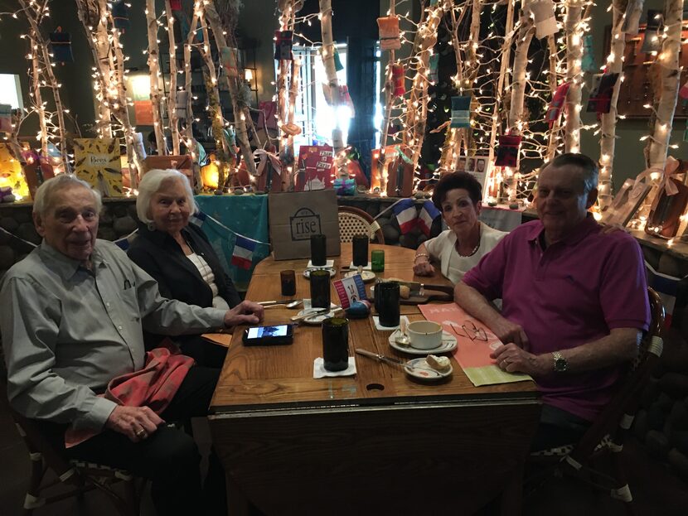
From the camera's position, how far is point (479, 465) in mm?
1262

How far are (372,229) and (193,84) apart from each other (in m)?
5.72

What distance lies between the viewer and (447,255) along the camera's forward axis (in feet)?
7.06

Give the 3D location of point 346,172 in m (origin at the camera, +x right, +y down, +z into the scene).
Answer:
(0.02, -0.60, 3.54)

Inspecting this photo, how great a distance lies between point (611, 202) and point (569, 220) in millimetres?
1139

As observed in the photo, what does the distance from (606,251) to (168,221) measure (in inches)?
64.1

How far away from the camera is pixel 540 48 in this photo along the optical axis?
4.79 m

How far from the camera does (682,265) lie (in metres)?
1.96

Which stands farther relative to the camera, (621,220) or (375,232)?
(375,232)

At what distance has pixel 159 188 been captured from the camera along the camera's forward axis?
6.80 ft

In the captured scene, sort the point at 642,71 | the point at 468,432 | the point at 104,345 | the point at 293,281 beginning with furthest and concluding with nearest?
the point at 642,71 → the point at 293,281 → the point at 104,345 → the point at 468,432

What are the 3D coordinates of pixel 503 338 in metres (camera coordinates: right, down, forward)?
(0.49, 0.25, 1.52)

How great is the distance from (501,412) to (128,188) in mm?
3352

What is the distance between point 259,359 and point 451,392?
535 millimetres

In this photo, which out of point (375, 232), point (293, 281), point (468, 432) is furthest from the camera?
point (375, 232)

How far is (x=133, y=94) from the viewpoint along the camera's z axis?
821 cm

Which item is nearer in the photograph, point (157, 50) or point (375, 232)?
point (375, 232)

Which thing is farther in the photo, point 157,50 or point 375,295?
point 157,50

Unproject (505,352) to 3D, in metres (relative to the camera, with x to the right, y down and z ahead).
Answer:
(0.43, 0.25, 1.33)

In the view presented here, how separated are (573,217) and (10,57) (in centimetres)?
861

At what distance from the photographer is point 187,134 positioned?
3490 mm

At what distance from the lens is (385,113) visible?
342 centimetres

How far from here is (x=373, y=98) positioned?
19.6 ft
